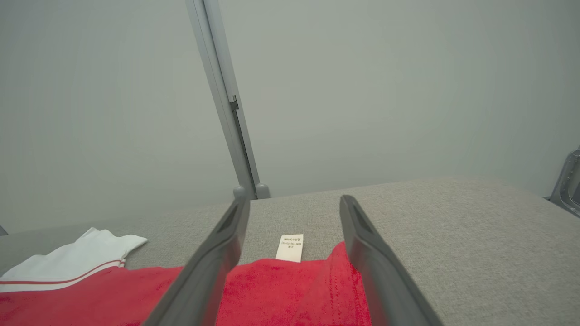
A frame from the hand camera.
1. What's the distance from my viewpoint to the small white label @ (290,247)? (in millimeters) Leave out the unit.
231
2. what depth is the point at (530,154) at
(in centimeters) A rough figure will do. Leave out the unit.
60
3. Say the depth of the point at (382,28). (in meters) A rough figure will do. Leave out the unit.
0.49
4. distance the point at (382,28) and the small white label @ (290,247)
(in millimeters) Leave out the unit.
523
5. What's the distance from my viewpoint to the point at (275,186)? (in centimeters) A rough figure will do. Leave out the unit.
68
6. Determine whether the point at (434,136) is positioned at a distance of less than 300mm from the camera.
no
